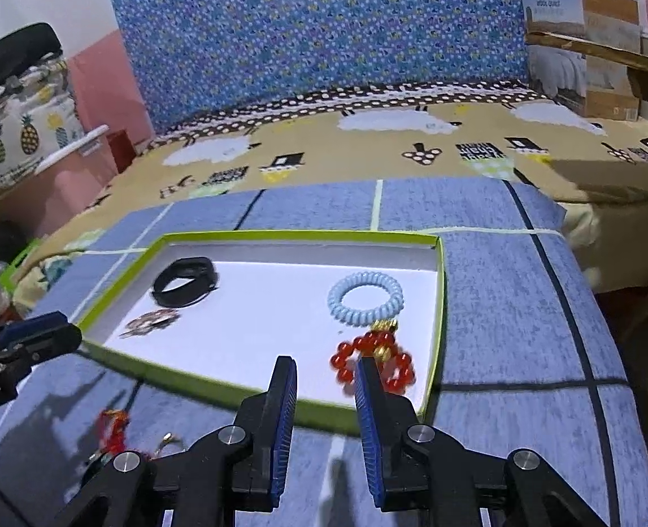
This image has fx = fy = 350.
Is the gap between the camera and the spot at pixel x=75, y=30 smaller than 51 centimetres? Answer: No.
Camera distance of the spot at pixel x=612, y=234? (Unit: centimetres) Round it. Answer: I'd say 43 centimetres.
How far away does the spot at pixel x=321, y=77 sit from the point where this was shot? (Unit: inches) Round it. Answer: Looks like 50 inches.
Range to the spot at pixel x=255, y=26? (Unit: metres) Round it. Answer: It's 1.14 metres away.
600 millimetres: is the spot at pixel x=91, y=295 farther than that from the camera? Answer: No.
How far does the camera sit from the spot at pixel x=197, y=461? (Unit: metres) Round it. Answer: The camera is 0.06 metres from the spot at pixel x=197, y=461.
